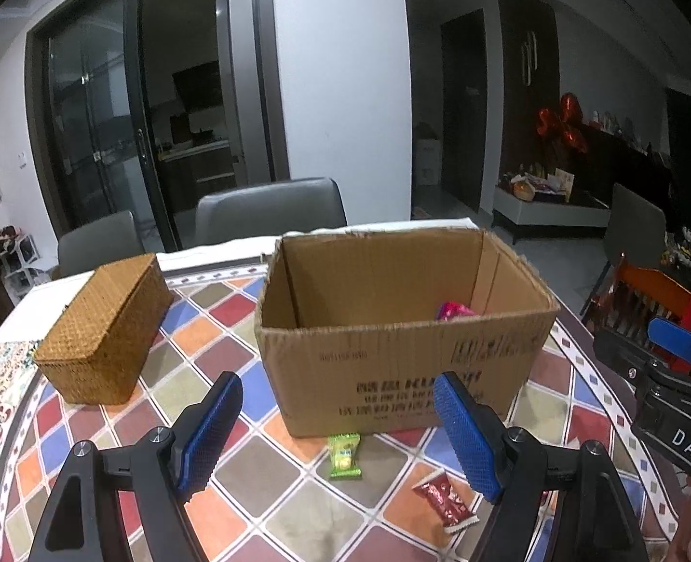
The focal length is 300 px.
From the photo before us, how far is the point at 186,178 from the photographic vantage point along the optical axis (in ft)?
9.649

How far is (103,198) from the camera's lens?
1264 mm

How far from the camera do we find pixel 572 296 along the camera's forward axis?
155.8 cm

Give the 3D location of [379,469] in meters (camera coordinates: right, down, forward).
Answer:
(0.033, 0.175, 0.235)

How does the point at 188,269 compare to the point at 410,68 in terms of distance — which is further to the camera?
the point at 410,68

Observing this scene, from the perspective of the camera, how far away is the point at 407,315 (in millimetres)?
360

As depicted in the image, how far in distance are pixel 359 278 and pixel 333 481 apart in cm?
21.4

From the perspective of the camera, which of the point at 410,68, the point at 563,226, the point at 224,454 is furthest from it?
the point at 563,226

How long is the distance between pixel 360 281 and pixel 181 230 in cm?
287.1

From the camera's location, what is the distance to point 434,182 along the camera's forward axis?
343.3cm

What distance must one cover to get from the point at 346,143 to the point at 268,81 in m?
0.467

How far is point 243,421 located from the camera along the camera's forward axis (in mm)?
283

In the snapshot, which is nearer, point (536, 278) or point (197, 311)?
point (536, 278)

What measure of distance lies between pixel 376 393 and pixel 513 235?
2.444 metres

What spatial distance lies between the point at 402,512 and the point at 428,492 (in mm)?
30

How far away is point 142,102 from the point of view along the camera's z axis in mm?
1034

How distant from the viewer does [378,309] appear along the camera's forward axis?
0.355 m

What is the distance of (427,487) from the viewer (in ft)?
0.668

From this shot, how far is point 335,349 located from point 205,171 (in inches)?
135.24

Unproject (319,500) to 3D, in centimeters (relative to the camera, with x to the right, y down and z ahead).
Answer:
(-2.2, 19.5, 21.1)

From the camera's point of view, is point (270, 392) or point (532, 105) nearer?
point (270, 392)

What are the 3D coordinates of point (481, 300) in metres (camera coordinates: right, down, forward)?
(0.162, 0.022, 0.326)

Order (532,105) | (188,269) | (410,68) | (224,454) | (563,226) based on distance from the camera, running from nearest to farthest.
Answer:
(224,454) < (188,269) < (410,68) < (532,105) < (563,226)
